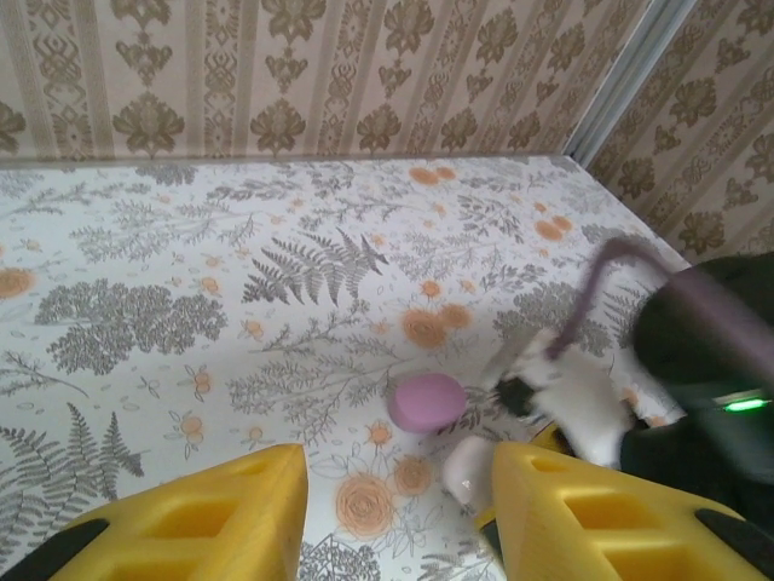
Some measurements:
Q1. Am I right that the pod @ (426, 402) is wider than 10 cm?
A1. no

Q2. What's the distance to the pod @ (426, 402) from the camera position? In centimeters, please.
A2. 35.6 cm or so.

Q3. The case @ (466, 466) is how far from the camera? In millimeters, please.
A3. 297 mm.

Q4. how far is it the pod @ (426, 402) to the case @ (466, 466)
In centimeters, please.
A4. 6.8 cm

